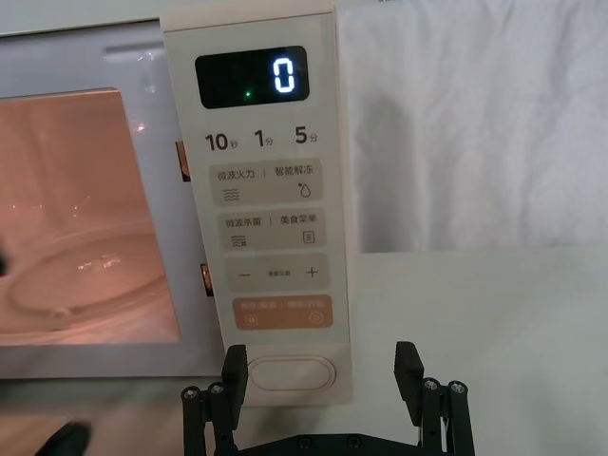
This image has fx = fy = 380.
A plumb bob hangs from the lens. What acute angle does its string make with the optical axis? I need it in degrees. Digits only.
68

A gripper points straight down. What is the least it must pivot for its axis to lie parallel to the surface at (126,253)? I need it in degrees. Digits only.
90

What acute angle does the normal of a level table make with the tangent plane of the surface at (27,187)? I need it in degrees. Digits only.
5

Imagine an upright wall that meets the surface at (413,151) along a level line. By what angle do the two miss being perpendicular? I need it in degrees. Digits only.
89

